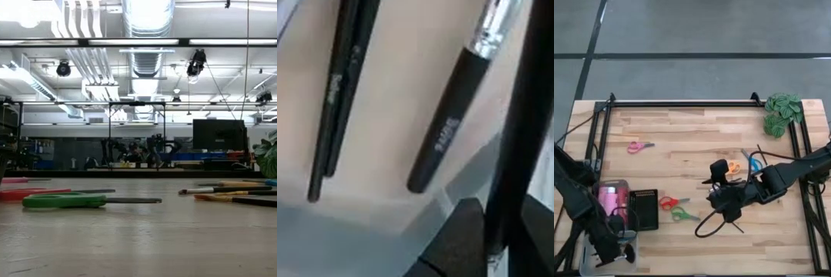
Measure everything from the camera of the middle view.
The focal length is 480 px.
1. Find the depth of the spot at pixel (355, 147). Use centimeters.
20.0 centimeters
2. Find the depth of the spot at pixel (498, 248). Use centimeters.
8.8 centimeters
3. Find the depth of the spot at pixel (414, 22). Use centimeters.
16.9 centimeters
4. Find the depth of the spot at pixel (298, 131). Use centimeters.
18.8 centimeters
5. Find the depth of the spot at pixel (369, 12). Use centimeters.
15.6 centimeters
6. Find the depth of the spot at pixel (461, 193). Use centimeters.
22.5 centimeters
